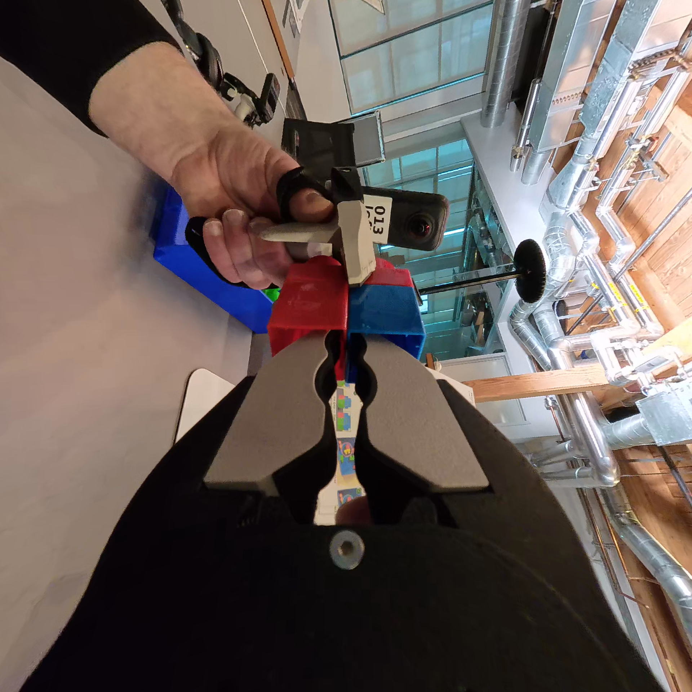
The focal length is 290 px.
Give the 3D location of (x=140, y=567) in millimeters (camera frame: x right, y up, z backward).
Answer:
(-36, -39, -51)

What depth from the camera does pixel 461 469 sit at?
6.8 cm

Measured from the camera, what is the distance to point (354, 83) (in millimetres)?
4343

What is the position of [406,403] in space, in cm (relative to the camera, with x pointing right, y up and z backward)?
(1.8, -1.7, -8.6)

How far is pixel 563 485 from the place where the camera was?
310.6cm

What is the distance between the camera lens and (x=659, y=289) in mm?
2710

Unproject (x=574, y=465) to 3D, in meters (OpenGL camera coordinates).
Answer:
(2.372, -1.241, -3.016)

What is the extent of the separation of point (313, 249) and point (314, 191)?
36mm

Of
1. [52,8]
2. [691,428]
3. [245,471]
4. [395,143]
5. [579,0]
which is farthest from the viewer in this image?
[395,143]

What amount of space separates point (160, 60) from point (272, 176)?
10.4 centimetres

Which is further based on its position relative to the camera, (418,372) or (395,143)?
(395,143)

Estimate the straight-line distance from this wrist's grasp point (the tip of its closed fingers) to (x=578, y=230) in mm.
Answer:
3672

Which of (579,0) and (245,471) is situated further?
(579,0)

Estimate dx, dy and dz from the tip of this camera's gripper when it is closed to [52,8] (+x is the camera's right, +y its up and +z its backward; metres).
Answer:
(-0.170, 0.188, -0.023)

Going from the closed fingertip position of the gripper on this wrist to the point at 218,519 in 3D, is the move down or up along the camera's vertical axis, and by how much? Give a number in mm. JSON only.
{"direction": "down", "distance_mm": 42}

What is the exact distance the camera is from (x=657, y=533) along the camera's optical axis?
287.8 centimetres

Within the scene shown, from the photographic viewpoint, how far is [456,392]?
90 mm

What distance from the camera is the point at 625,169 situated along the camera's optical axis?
2448 mm

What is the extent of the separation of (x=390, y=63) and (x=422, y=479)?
19.132ft

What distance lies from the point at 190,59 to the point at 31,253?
1.846 ft

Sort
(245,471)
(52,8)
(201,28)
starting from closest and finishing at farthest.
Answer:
(245,471), (52,8), (201,28)

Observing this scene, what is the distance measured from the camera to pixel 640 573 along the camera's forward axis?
9.308ft

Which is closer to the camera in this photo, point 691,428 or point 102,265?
point 102,265

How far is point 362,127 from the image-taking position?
170.3 centimetres

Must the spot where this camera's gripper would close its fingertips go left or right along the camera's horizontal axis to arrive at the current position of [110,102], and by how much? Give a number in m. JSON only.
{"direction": "left", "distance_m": 0.154}

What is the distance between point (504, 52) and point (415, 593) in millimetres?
5349

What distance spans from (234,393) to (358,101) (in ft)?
19.296
